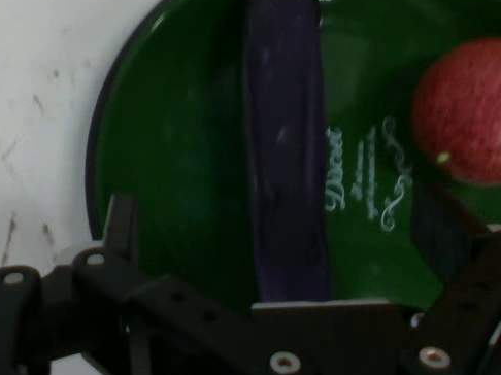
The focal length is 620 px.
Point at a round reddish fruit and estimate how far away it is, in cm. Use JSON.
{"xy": [460, 108], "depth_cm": 25.5}
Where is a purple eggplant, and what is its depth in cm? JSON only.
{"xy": [288, 144], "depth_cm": 25.9}
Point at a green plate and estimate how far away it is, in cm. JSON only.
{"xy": [181, 125], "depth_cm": 28.8}
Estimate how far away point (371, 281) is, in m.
0.281
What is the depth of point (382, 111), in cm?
29.9
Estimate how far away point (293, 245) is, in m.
0.253
